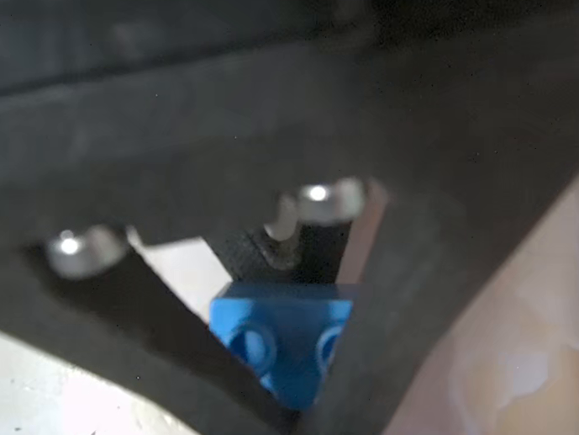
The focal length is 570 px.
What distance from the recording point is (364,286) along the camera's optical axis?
0.057 m

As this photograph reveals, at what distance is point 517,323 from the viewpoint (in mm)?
131

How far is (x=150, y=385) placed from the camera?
6.5 centimetres

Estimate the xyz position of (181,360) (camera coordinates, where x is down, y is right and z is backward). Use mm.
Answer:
(16, -13, -65)

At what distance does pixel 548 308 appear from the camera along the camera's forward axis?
131mm

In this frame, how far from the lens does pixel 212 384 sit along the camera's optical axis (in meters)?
0.069

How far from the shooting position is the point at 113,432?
0.448ft

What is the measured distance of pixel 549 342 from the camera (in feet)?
0.430

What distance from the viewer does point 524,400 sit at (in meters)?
0.132

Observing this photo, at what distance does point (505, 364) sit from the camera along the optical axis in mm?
132
